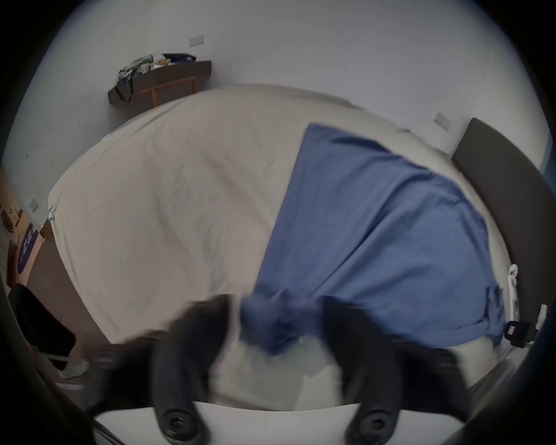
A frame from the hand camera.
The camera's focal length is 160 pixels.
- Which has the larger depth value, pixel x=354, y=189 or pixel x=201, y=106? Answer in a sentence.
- That would be pixel x=201, y=106.
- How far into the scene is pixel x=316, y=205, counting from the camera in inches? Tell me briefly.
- Close to 8.4 inches.
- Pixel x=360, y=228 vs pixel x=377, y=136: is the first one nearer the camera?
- yes
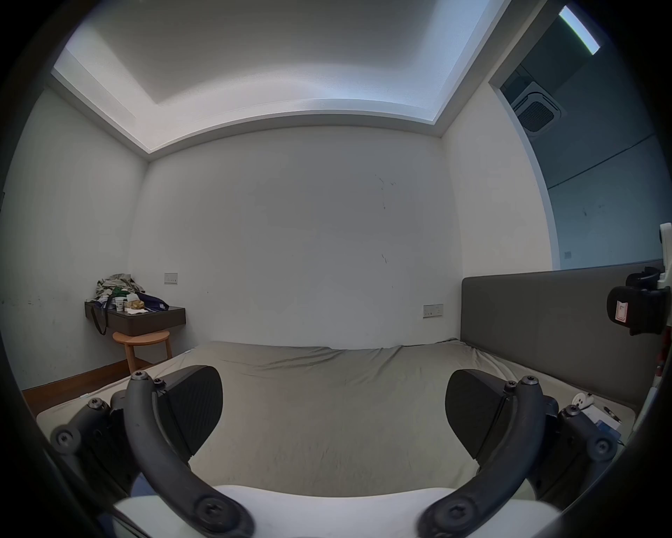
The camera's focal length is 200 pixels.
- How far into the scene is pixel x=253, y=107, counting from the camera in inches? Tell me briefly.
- Close to 54.8 inches.
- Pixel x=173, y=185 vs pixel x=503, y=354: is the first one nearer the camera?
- no
